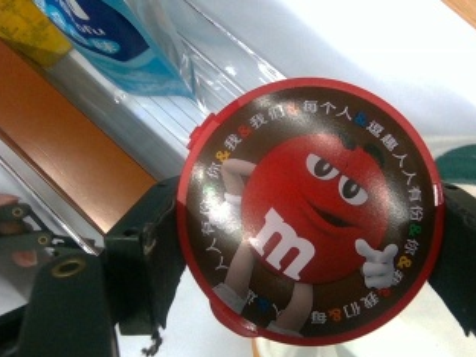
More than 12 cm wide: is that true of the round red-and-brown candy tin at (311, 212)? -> No
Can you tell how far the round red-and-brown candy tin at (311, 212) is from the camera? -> Maybe 8.4 cm.
